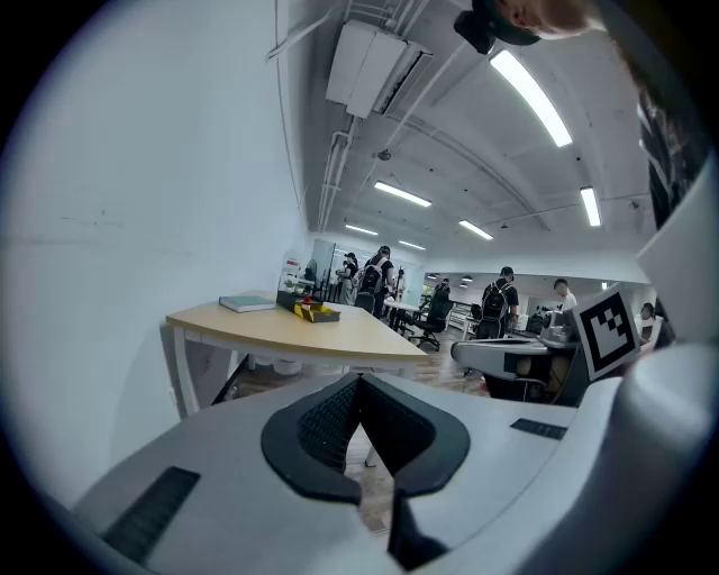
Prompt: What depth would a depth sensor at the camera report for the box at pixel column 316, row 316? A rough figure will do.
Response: 0.8 meters.

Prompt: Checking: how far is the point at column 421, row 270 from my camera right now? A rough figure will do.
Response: 5.8 meters.

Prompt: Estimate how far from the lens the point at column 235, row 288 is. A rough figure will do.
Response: 1.1 meters.

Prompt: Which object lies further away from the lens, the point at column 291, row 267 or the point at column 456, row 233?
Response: The point at column 456, row 233.

